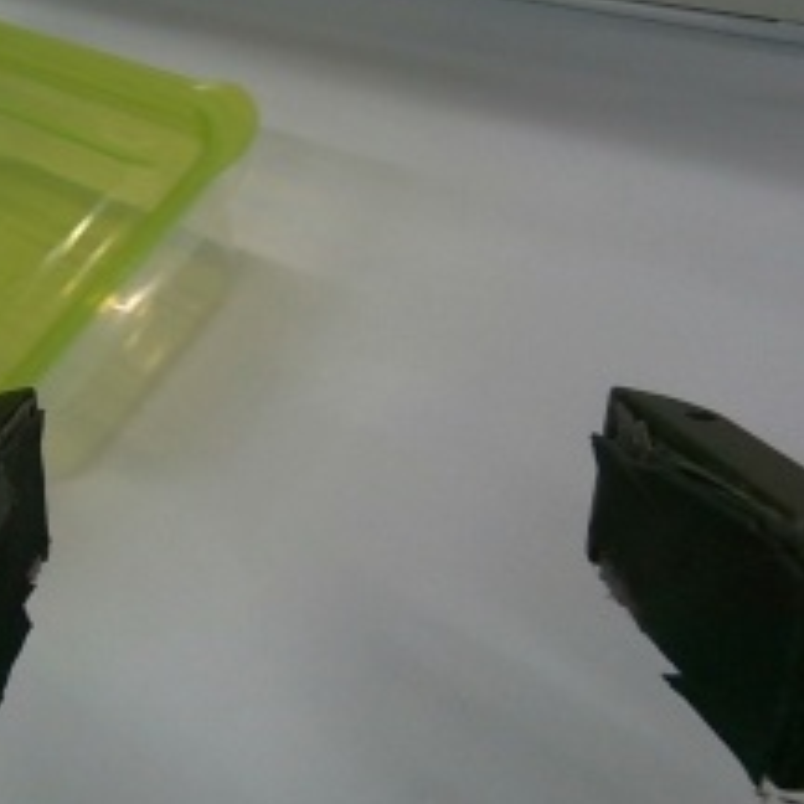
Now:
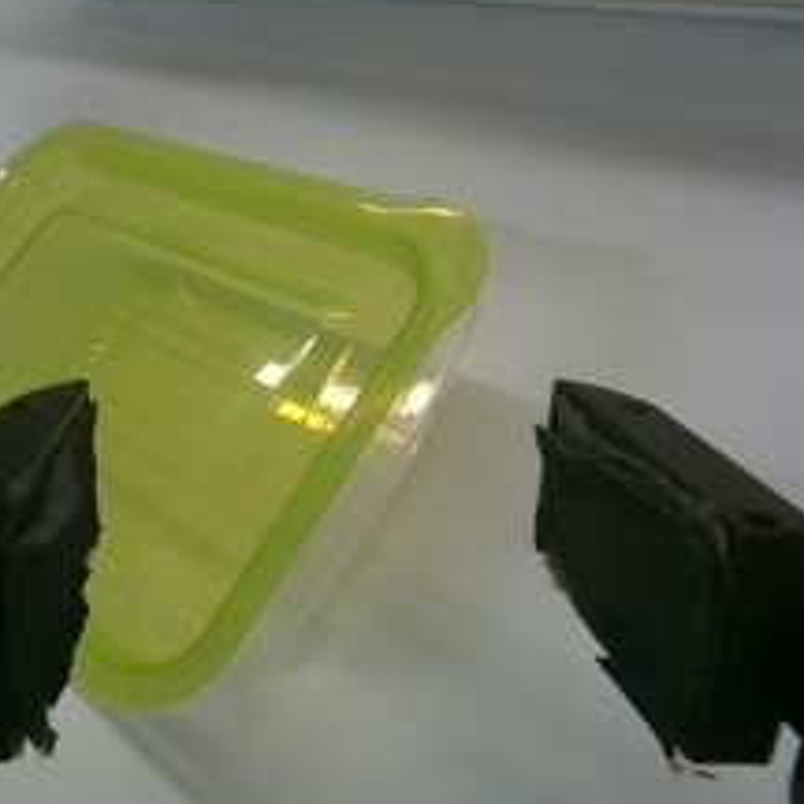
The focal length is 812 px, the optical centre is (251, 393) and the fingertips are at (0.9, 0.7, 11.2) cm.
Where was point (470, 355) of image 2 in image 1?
[244, 229]
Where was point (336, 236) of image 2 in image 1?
[148, 113]
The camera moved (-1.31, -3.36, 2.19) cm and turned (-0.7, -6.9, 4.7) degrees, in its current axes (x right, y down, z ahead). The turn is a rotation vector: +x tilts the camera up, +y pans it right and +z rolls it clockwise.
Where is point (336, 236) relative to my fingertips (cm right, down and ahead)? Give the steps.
In image 1: (148, 113)
Lens distortion: small
With the camera's turn undone = (148, 113) rotated by (0.7, 6.9, -4.7) degrees = (223, 110)
Disparity in y = 110 - 236 = -126 px
Pixels from centre = 110 - 393 = -283 px
Depth = (focal length * move down - pixels from centre * move ahead) / disparity = (812 * (-3.36) - (-283) * 2.19) / (-126) = (-2728.32 - (-619.77)) / (-126) = -2108.55 / (-126) = 16.7 cm
Right of the camera = (x - centre x) * depth / focal length = (336 - 251) * 16.7 / 812 = 1.7 cm
Down from the camera = (y - centre y) * depth / focal length = (236 - 393) * 16.7 / 812 = -3.2 cm
Offset = (right, down, depth) - fingertips = (1.7, -3.2, 16.7) - (0.9, 0.7, 11.2) = (0.8, -3.9, 5.5) cm
Between the fingers? no
